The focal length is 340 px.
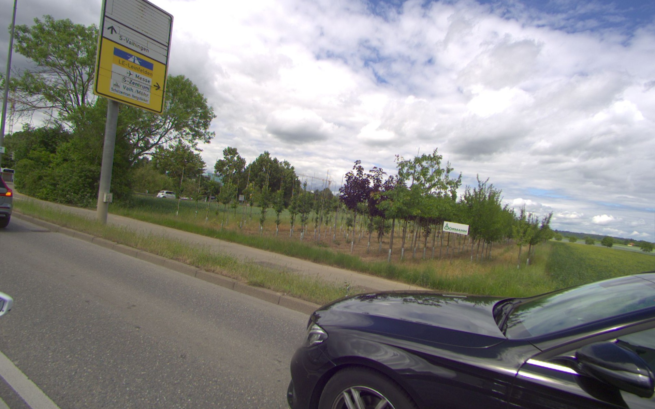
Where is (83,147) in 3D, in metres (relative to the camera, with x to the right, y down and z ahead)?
(-17.97, -4.68, 24.64)

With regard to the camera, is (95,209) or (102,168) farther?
(102,168)

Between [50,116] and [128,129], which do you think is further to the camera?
[50,116]

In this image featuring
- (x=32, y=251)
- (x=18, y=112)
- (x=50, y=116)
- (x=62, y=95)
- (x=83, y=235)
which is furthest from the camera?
(x=50, y=116)

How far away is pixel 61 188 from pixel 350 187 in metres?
20.6

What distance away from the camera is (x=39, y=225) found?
33.1 ft

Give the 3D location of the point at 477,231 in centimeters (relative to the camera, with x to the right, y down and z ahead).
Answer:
(872, 100, 1977)

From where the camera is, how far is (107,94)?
35.2 ft

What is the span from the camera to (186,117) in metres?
26.1

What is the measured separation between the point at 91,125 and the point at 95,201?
541 cm

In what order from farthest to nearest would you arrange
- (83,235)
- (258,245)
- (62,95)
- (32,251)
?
1. (62,95)
2. (258,245)
3. (83,235)
4. (32,251)

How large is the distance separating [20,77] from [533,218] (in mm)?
38045

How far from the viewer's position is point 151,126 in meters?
25.8

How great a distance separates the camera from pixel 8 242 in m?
7.27

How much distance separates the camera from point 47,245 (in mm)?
7467

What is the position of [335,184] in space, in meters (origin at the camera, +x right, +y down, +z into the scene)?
(0.62, -2.63, 31.44)

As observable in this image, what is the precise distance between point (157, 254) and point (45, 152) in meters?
26.8

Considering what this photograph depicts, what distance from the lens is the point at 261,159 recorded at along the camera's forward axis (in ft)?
215

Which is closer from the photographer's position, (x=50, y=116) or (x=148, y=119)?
(x=148, y=119)

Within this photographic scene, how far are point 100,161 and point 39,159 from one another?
176 inches

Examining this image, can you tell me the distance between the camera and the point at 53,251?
695 cm

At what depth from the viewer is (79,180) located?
23.3 metres

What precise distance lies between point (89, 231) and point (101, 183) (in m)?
18.1
